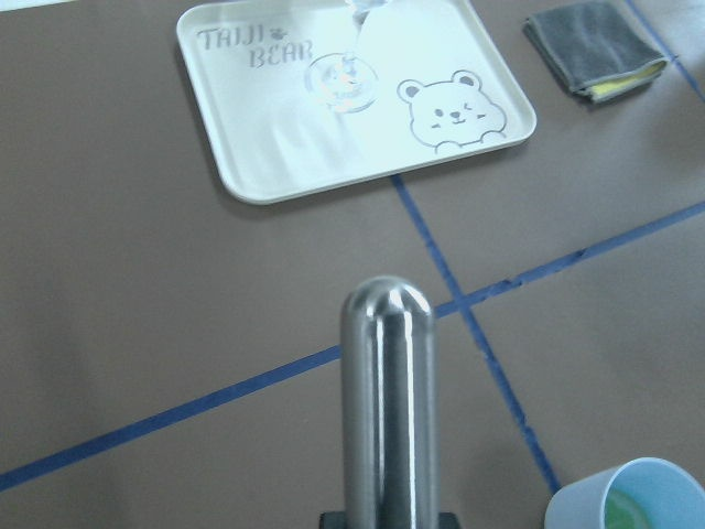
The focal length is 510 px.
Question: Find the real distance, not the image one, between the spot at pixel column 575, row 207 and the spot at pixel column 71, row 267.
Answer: Just about 45.7 centimetres.

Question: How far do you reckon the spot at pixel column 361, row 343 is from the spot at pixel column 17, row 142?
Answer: That's roughly 44.4 centimetres.

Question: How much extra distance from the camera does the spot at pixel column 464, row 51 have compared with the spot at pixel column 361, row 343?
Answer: Depth difference is 44.6 centimetres.

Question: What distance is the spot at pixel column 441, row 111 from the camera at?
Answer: 51.0 centimetres.

